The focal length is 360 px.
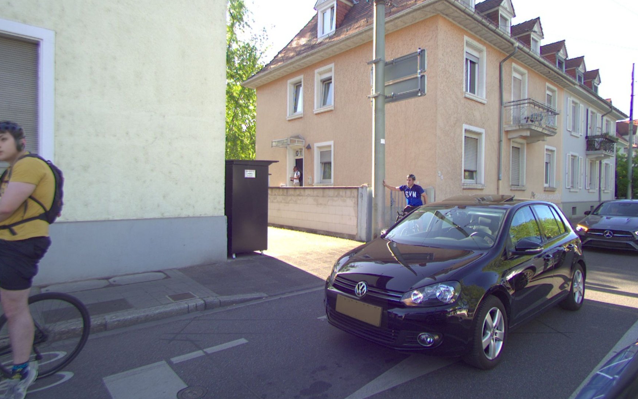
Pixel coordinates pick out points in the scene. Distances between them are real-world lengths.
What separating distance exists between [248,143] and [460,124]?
19.9 metres

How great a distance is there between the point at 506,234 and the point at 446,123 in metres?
8.68

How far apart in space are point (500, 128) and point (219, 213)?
41.9ft

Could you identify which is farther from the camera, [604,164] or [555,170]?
[604,164]

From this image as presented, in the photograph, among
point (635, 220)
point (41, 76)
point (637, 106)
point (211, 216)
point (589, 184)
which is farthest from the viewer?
point (637, 106)

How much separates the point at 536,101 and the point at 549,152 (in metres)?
5.75

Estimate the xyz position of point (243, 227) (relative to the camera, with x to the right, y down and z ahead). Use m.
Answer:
(-1.55, 0.56, 7.52)

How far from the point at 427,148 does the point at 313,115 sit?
6.38 metres

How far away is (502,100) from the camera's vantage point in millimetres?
15119

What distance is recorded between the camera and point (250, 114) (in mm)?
30011

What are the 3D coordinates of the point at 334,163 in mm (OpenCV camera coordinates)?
(662, -1515, 15871)

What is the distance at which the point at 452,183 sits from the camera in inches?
503

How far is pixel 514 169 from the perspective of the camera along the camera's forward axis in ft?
54.1

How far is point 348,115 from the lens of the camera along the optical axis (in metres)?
15.2

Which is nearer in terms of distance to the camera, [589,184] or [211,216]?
[211,216]

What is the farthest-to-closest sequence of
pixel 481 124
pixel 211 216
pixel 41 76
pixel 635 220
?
pixel 481 124
pixel 635 220
pixel 211 216
pixel 41 76

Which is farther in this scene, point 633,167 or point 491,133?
point 633,167

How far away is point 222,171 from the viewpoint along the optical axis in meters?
7.15

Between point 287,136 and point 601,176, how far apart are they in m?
22.6

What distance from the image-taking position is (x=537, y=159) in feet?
58.4

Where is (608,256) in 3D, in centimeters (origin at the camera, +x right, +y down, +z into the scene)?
(711, 135, 905)

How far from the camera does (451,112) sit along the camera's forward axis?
12552 mm

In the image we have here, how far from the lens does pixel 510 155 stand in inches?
621
